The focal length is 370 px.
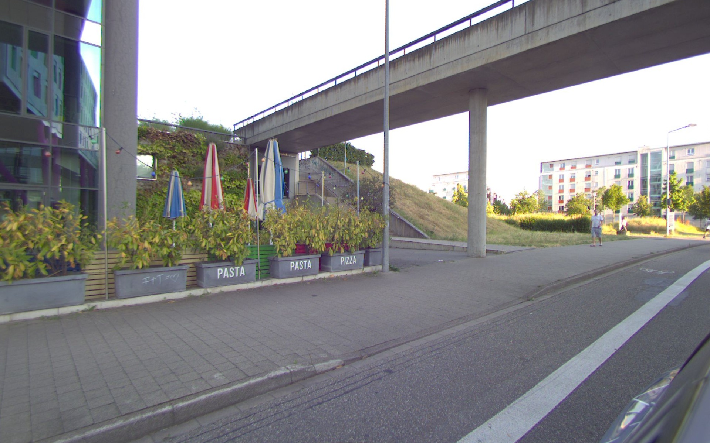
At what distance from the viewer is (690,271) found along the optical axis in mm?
9980

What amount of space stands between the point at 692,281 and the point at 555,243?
8590mm

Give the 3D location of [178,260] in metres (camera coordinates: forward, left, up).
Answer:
(6.21, 2.91, -0.71)

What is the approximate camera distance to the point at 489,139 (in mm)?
12589

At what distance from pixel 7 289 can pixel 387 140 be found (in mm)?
7277

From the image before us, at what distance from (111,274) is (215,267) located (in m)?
1.55

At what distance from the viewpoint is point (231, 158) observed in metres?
20.8

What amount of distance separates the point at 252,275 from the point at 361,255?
2746 mm

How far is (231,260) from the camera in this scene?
6731 mm

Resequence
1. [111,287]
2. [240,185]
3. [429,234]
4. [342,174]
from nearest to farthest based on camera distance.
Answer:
[111,287] < [429,234] < [240,185] < [342,174]

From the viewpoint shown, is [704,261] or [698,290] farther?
[704,261]

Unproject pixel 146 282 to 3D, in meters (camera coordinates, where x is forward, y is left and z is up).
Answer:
(5.71, 3.17, -0.99)

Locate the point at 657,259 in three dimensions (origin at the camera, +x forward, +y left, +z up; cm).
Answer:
(1272, -1065, -140)

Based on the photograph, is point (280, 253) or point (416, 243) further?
point (416, 243)

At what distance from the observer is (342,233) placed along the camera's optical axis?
8387 millimetres

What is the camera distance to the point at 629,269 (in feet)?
33.4

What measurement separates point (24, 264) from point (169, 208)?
36.7ft

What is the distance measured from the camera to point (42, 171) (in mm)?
11550

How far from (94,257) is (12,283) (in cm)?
110

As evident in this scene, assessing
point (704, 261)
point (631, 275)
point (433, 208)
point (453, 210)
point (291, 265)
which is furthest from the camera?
point (453, 210)

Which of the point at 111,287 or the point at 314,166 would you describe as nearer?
the point at 111,287

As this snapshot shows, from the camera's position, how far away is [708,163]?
77277 millimetres

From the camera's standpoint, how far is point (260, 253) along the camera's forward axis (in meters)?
7.58
